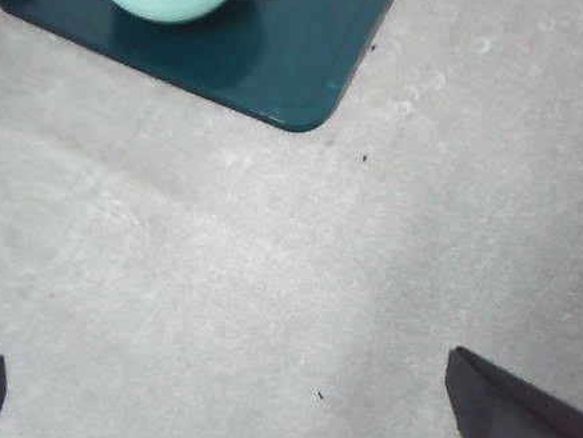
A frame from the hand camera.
Q1. is the gripper right of the dark rectangular tray at x=308, y=26? Yes or no?
A1. No

Q2. Would advancing the gripper 17 in along its pointing direction carry the fingertips beyond the point level with the round teal ceramic bowl at x=167, y=6? Yes or no?
A2. Yes

Q3. Is the round teal ceramic bowl at x=167, y=6 sitting left or right of the dark rectangular tray at x=308, y=26 in the photo?
A3. Left

Q4. For the gripper to move toward the dark rectangular tray at x=308, y=26, is the correct image-space direction up or down?
A4. Up

